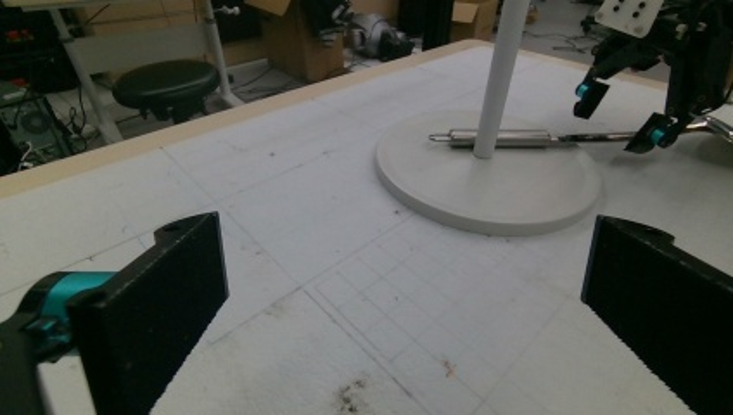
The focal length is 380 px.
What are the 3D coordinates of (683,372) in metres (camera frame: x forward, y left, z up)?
(0.066, -0.056, -0.029)

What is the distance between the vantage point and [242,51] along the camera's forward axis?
251.1 cm

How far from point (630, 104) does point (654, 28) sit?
8.66 inches

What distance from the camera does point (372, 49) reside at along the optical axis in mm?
2434

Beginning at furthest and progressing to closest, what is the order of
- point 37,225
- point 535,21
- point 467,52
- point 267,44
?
point 535,21 > point 267,44 > point 467,52 > point 37,225

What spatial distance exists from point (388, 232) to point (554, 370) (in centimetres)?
14.2

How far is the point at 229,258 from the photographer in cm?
27.2

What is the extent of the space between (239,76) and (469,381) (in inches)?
97.57

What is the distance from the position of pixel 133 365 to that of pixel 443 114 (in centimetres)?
42.0

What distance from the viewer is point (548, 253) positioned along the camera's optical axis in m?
0.276

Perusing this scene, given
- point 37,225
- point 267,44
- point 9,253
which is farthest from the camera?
point 267,44

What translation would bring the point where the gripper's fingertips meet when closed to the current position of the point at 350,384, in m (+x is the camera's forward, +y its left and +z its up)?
(0.085, 0.018, -0.087)

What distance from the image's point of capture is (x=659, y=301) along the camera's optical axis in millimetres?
71

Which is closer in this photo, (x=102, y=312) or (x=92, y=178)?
(x=102, y=312)

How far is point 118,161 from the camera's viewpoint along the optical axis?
379 mm

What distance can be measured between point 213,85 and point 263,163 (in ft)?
3.154

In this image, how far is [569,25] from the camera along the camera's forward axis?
329.9 cm

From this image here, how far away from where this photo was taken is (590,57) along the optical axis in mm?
2568

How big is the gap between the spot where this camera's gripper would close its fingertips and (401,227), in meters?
0.186

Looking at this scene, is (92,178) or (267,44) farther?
(267,44)

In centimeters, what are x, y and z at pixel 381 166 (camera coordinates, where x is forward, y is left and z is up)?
(34.5, -1.3, 3.7)

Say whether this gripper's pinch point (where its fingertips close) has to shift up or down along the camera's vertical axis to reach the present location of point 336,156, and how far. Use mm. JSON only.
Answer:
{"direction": "up", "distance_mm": 60}

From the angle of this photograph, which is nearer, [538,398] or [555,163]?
[538,398]

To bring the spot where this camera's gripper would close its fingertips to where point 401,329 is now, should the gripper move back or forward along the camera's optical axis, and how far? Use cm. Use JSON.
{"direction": "forward", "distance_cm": 11.2}

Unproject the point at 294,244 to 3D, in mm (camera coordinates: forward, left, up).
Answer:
(283, 54, -28)

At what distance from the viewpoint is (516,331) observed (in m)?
0.225

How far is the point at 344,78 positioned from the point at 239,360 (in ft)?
1.508
